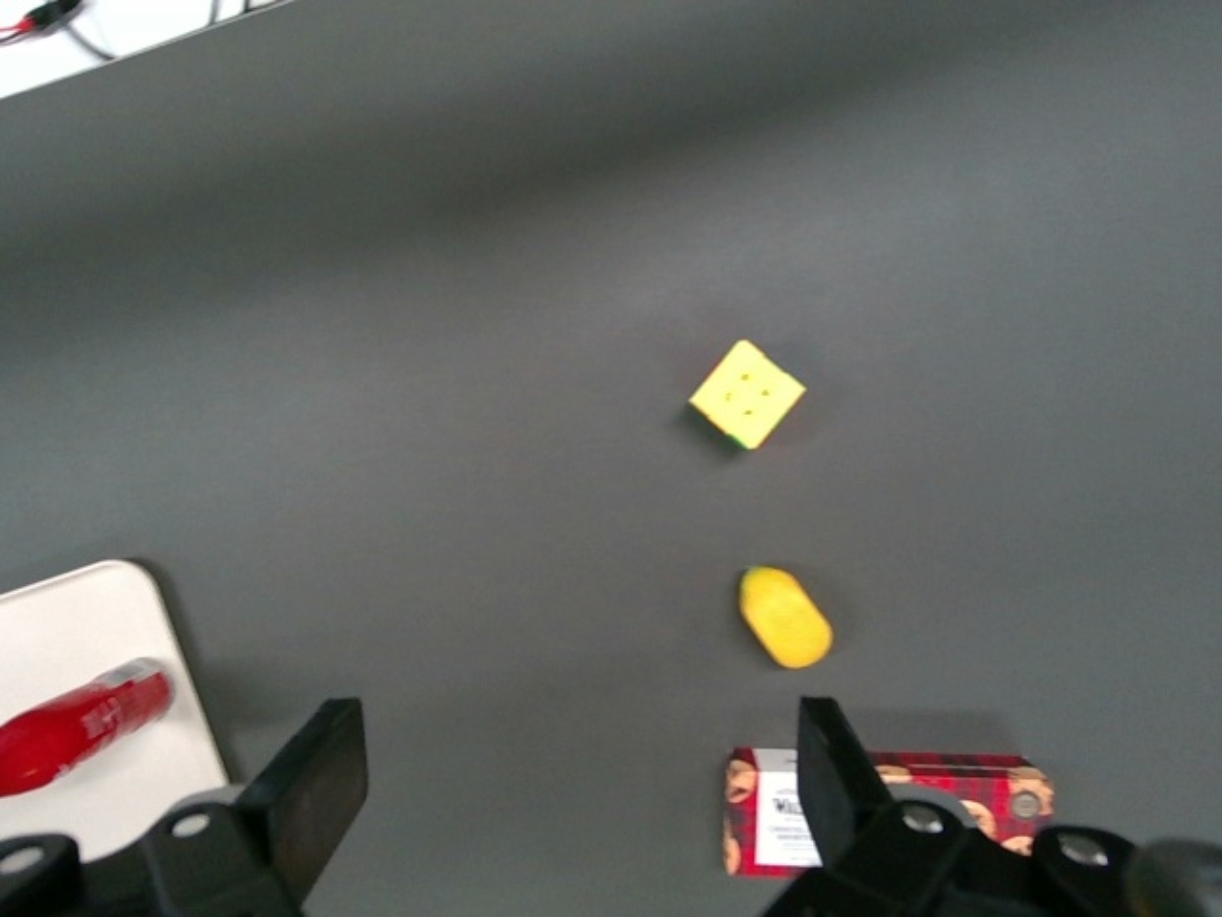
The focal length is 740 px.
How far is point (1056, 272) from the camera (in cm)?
56.1
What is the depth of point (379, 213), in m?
0.569
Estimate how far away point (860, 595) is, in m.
0.580
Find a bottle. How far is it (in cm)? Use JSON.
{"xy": [79, 728], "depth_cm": 50.5}
